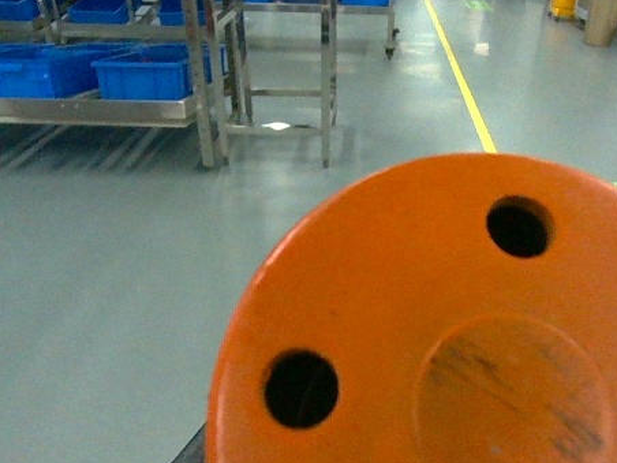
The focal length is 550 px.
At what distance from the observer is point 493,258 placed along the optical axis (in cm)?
7.5

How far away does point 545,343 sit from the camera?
0.07 metres

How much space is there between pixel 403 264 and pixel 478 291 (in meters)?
0.01

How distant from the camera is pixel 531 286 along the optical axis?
0.07 meters

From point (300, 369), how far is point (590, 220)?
46mm

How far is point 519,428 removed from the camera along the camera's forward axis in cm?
6.5

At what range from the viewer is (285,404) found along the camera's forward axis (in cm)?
7.7

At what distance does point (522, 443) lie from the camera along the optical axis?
0.209ft

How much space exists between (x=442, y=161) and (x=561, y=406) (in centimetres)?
3.8

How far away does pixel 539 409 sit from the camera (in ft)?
0.22

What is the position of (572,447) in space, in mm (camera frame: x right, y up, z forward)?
(31, -26, 63)

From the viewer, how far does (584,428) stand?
64 mm

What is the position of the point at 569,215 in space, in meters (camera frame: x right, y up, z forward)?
(0.037, 0.002, 0.075)

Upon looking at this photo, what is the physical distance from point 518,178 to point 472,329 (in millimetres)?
24

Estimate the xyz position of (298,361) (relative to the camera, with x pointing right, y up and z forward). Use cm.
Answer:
(-0.1, -1.8, 7.6)

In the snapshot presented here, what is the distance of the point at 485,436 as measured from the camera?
6.6 cm
